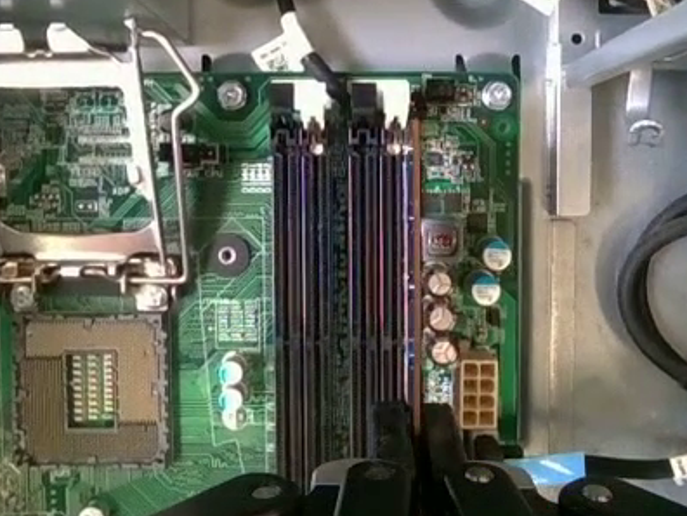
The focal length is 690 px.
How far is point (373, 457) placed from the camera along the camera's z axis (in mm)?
137

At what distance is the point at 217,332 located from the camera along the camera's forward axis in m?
0.19

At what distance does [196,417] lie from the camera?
19.5cm

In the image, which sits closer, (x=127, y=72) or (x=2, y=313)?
(x=127, y=72)

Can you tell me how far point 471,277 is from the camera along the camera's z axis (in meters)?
0.18

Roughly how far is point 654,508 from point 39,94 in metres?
0.17

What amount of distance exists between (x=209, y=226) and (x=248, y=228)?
0.036 ft

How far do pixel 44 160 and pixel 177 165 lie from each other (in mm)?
43

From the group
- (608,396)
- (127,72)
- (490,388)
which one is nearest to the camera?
(127,72)

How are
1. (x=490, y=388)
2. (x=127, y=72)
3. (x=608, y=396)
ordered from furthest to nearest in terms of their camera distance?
(x=608, y=396) → (x=490, y=388) → (x=127, y=72)

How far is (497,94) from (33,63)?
11.7 centimetres

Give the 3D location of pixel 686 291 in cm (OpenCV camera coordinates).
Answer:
(10.4, 1.0, 20.5)

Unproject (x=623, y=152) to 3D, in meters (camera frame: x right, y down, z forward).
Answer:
(0.084, -0.032, 0.200)

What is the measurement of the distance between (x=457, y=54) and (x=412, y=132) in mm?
33

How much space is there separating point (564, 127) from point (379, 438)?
0.10 metres

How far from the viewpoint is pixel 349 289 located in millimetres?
184

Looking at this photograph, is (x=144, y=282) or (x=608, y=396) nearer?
(x=144, y=282)

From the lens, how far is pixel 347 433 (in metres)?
0.19

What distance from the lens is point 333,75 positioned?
0.592 ft

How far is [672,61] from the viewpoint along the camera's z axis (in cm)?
17.3

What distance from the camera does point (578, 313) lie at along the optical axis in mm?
205

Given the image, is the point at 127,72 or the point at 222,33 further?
the point at 222,33

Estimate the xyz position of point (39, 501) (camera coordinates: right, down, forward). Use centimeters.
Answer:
(-8.5, 6.8, 19.9)
